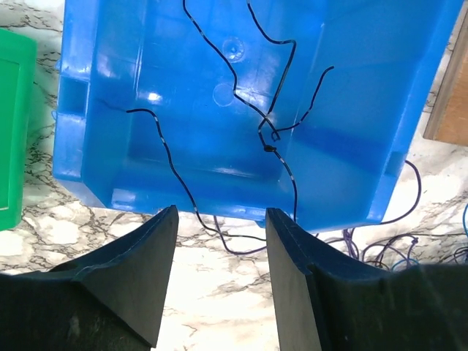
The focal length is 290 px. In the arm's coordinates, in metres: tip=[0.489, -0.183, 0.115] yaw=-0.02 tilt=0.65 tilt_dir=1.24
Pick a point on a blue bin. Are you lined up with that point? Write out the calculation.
Blue bin: at (227, 178)
Going straight down, the gripper lands at: (210, 188)
Gap right in the image ≈ 0.017 m
Gap up in the image ≈ -0.002 m
Image right, in the arm's axes = (cos(yaw), sin(yaw)) = (cos(-0.02), sin(-0.02)) = (1.000, -0.020)
Image up, in the arm's axes = (-sin(yaw), cos(yaw)) = (0.020, 1.000)
Move = gap right × image right + gap up × image up = 0.017 × (1.000, -0.020) + (-0.002) × (0.020, 1.000) = (0.017, -0.002) m
Goal = tip + move = (0.489, -0.183) + (0.017, -0.002) = (0.506, -0.185) m
Distance to move = √(0.017² + (-0.002)²) = 0.017 m
Lined up (within 0.02 m)? 0.017 < 0.02, so yes
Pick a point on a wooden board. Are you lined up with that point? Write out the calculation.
Wooden board: at (447, 126)
Going straight down, the gripper lands at: (210, 188)
Gap right in the image ≈ 0.217 m
Gap up in the image ≈ 0.035 m
Image right, in the arm's axes = (cos(yaw), sin(yaw)) = (cos(-0.02), sin(-0.02)) = (1.000, -0.020)
Image up, in the arm's axes = (-sin(yaw), cos(yaw)) = (0.020, 1.000)
Move = gap right × image right + gap up × image up = 0.217 × (1.000, -0.020) + 0.035 × (0.020, 1.000) = (0.218, 0.031) m
Goal = tip + move = (0.489, -0.183) + (0.218, 0.031) = (0.707, -0.152) m
Distance to move = √(0.218² + 0.031²) = 0.220 m
Lined up (within 0.02 m)? 0.220 ≥ 0.02, so no
